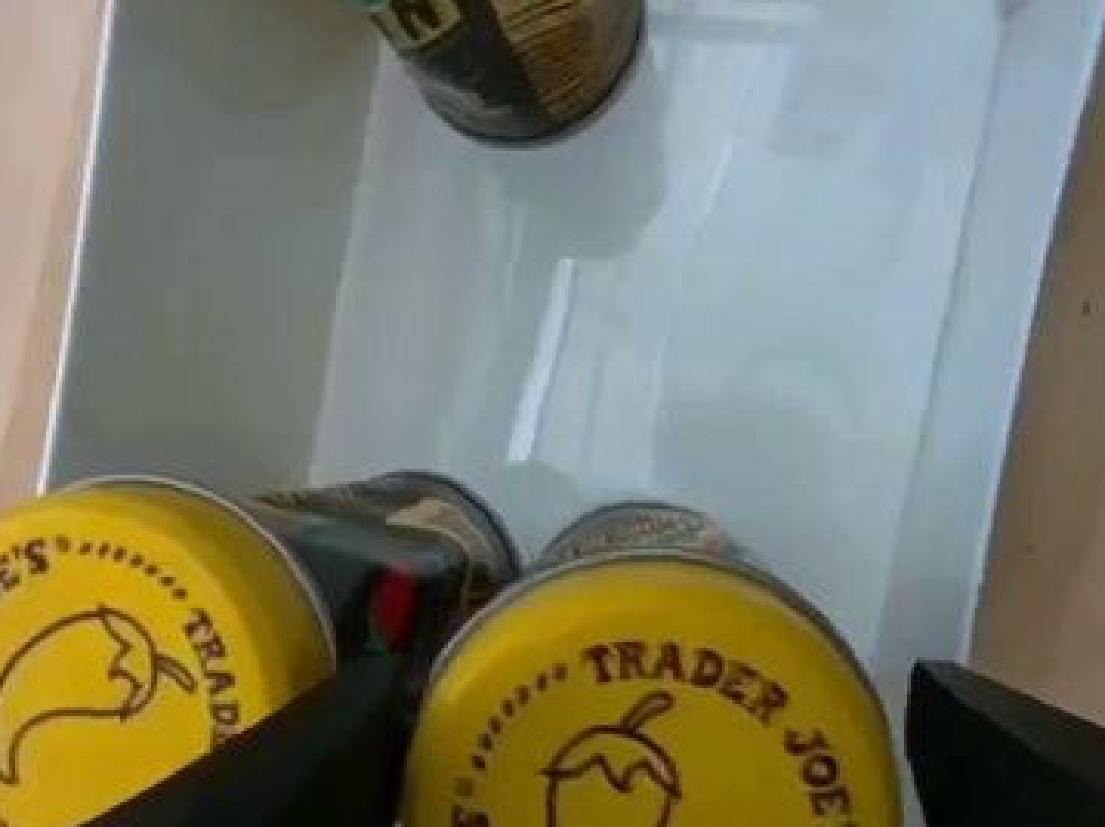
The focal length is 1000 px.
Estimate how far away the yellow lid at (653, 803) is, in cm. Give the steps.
Physical span ≈ 4.5 cm
Endpoints: (405, 803), (899, 803)
Span in pixels = 899 − 405 = 494 px
Distance = focal length × physical span ÷ span in pixels = 1000 × 4.5 ÷ 494 = 9.1 cm
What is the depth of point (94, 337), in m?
0.14
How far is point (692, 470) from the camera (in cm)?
20.3
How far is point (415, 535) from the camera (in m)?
0.16
